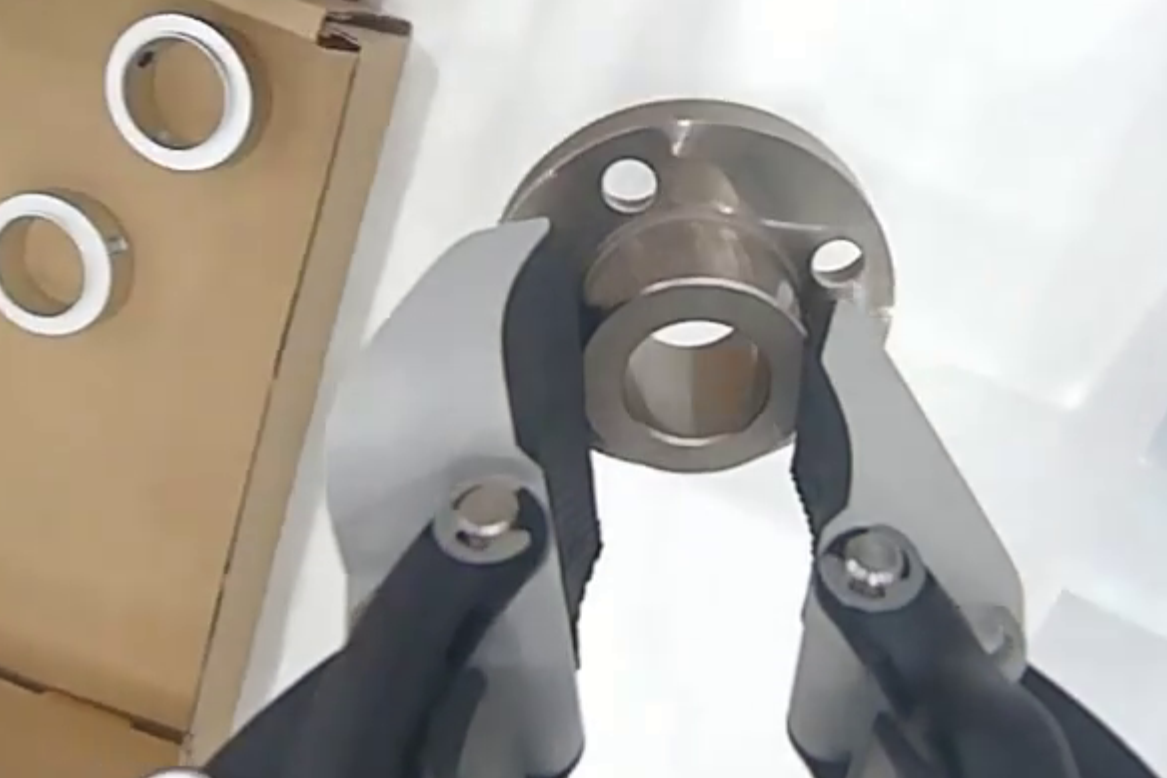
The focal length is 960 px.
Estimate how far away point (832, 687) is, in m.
0.090
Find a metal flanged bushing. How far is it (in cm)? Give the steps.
Position in the image: (704, 227)
Edge pixels: (584, 324), (874, 214)
Size in the image = sqrt((874 - 584)^2 + (324 - 214)^2) = 310 px
Actual size ≈ 4.1 cm
Depth = focal length * actual size / size in the image = 960 * 4.1 / 310 = 12.7 cm
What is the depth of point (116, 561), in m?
0.365
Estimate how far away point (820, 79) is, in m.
0.304
